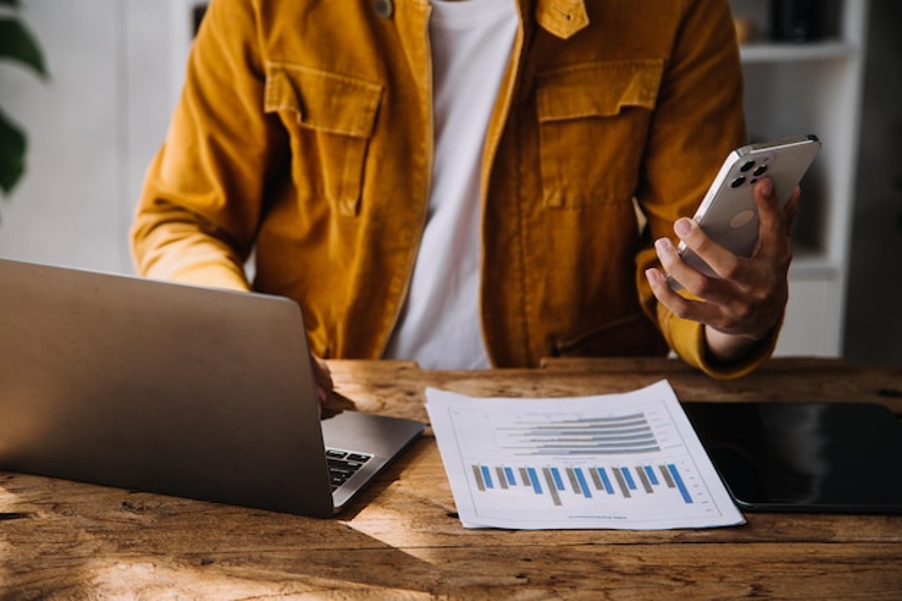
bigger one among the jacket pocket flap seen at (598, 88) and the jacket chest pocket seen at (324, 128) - the jacket chest pocket
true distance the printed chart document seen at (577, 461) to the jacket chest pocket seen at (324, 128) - 1.7 ft
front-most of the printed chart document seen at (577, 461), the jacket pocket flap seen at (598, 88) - the printed chart document
